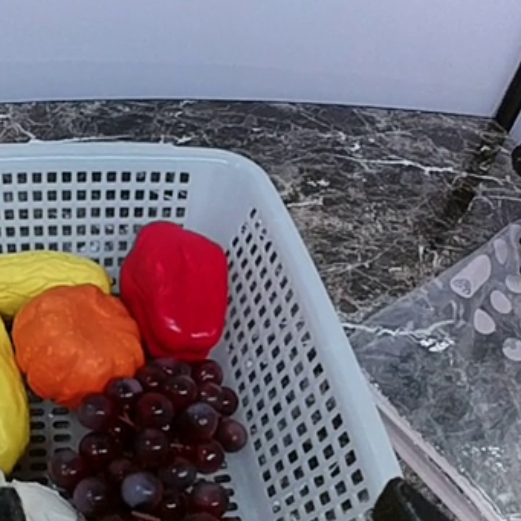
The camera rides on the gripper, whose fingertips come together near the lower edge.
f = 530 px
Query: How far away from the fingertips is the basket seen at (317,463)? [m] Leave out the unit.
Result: 0.192
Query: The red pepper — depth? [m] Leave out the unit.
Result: 0.333
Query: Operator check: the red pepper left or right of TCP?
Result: left
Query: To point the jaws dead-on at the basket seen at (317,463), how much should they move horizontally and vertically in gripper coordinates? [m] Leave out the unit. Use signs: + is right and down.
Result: (0.065, 0.131)
